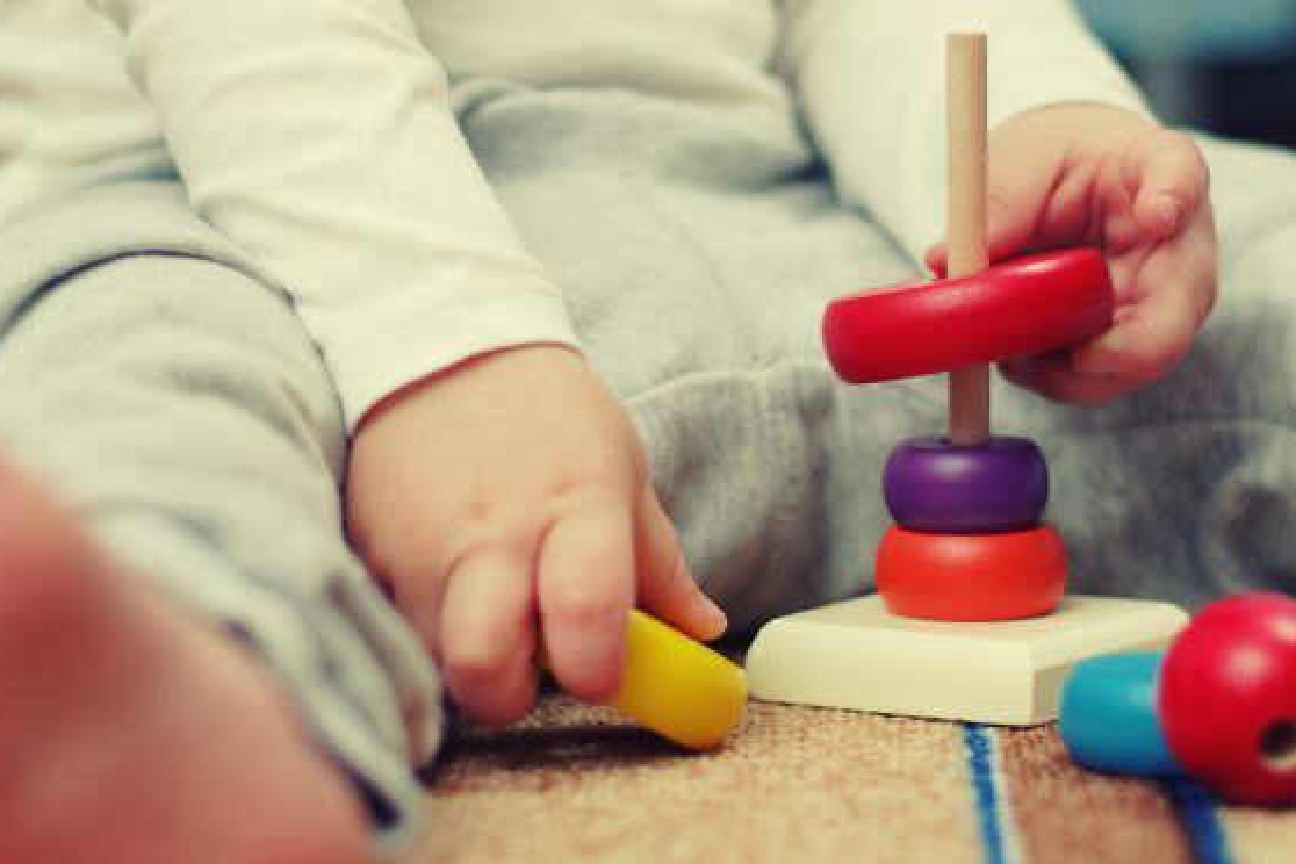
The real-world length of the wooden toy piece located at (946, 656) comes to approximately 9.1 cm.
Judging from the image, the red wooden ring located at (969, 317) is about 5.9 cm long.
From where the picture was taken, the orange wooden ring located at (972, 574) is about 69.8 cm away.
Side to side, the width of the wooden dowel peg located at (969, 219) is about 0.7 cm.
